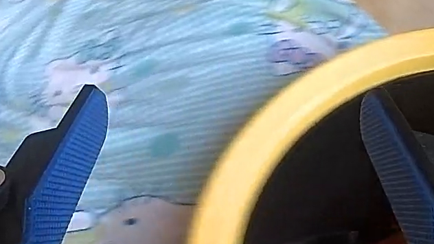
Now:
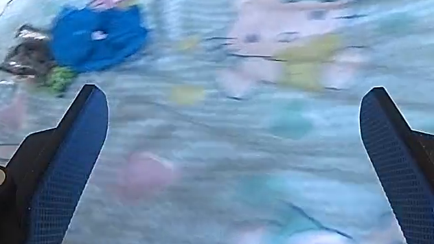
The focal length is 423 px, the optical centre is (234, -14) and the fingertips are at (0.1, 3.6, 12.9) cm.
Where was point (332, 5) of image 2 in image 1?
[106, 61]
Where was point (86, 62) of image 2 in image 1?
out of view
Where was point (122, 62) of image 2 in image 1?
out of view
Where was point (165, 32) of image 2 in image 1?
[5, 96]
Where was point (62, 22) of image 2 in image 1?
out of view
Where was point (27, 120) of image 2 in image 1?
out of view
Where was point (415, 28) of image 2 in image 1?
[156, 69]
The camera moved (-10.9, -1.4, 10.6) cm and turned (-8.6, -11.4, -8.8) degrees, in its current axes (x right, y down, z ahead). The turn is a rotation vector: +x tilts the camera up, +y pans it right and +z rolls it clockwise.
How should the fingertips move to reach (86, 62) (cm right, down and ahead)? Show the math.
Match in image 1: out of view, so can't triangulate
Depth by eye ≈ 27.6 cm
Right of the camera ≈ -10.2 cm
Down from the camera ≈ 5.2 cm
Offset = (right, down, depth) - fingertips = (-10.2, 5.2, 27.6) - (0.1, 3.6, 12.9) = (-10.3, 1.6, 14.7) cm
Would the fingertips close on that exact spot? no
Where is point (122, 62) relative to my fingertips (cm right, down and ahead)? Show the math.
Match in image 1: out of view, so can't triangulate
Depth by eye ≈ 28.6 cm
Right of the camera ≈ -7.8 cm
Down from the camera ≈ 5.3 cm
Offset = (right, down, depth) - fingertips = (-7.8, 5.3, 28.6) - (0.1, 3.6, 12.9) = (-7.9, 1.7, 15.7) cm
Would the fingertips close on that exact spot? no
